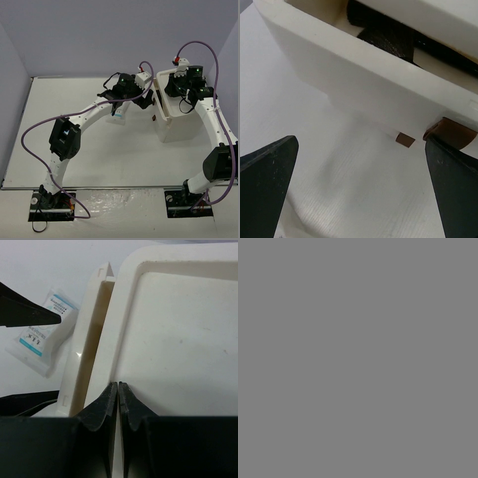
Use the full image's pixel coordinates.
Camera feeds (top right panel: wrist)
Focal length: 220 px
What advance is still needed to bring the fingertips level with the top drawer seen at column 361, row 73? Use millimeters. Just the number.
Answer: 6
